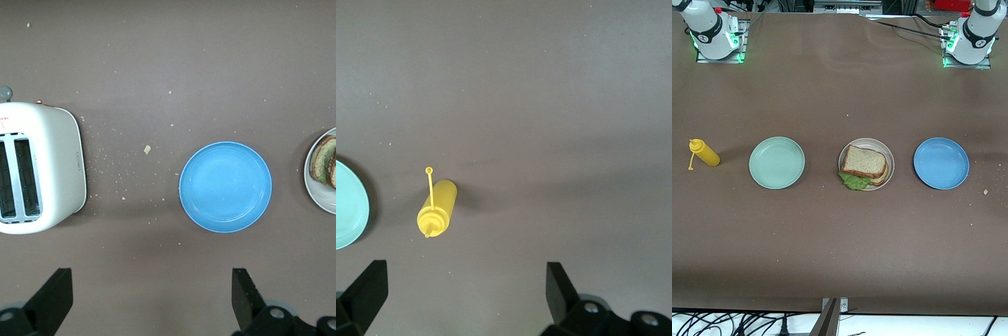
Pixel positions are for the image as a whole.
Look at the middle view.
Sideways move to line up with the yellow squeeze bottle at <437, 208>, please. In cm, please. Positive means right.
-6.0
How far in front of the tool tip does the yellow squeeze bottle at <437, 208> sit along the gripper's pointing direction, ignoring sideways offset (cm)?
22.7
